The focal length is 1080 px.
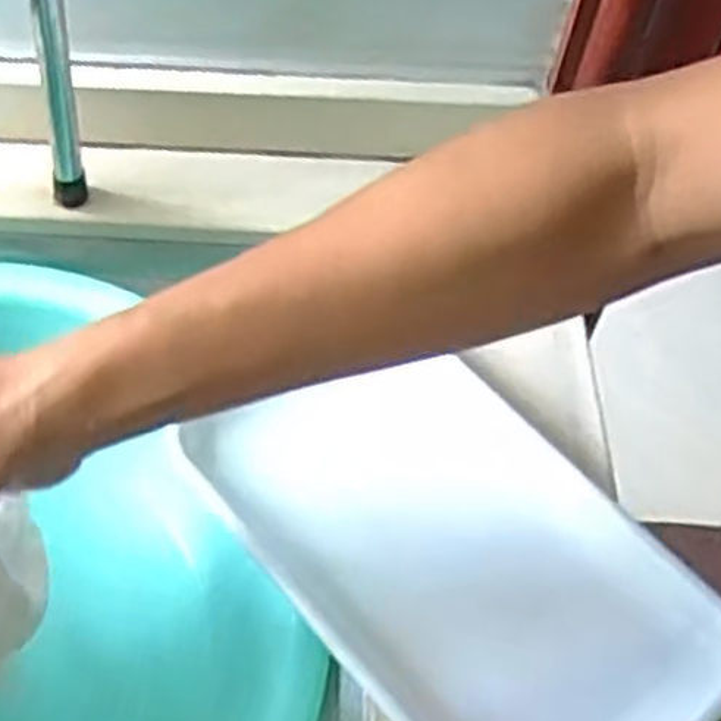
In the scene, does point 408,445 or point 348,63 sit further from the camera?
point 348,63

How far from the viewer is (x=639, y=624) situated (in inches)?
18.74

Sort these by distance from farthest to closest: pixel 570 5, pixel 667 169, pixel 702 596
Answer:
pixel 570 5 > pixel 702 596 > pixel 667 169

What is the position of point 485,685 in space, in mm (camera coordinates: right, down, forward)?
(48, 128, 464)

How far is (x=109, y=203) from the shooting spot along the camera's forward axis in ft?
1.878

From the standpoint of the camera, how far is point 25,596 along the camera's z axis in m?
0.416

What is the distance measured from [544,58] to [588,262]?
254 mm

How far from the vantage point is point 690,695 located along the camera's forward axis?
1.495 feet

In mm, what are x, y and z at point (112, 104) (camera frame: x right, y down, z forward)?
(-135, -139, 566)

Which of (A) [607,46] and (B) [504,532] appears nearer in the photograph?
(B) [504,532]

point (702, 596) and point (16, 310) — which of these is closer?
point (702, 596)

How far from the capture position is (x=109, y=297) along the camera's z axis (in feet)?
1.896

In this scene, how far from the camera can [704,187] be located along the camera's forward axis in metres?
0.313

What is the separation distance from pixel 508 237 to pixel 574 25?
0.852 ft

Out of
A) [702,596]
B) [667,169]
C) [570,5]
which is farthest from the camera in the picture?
[570,5]

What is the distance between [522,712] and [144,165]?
33.4cm

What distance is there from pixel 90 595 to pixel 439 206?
14.01 inches

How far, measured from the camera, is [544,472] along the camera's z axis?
499mm

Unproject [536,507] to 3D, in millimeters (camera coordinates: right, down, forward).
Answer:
(75, 62, 496)

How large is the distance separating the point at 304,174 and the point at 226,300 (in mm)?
283

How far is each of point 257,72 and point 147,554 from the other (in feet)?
0.890

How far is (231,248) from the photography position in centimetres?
58.6

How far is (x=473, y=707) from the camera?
1.499 ft
